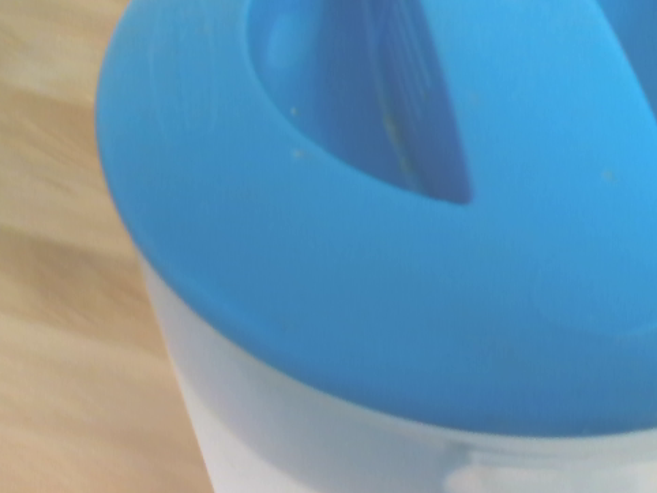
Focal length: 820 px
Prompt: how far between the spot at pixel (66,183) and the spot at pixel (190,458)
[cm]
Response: Approximately 18.0 cm.

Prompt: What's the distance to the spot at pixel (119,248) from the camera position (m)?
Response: I'd estimate 0.461 m.

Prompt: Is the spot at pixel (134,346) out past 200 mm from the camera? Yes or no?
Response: Yes

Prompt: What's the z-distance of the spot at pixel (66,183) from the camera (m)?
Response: About 0.479 m.

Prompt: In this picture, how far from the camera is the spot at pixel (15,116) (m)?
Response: The depth is 0.499 m.

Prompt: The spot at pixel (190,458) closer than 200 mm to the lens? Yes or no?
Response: No

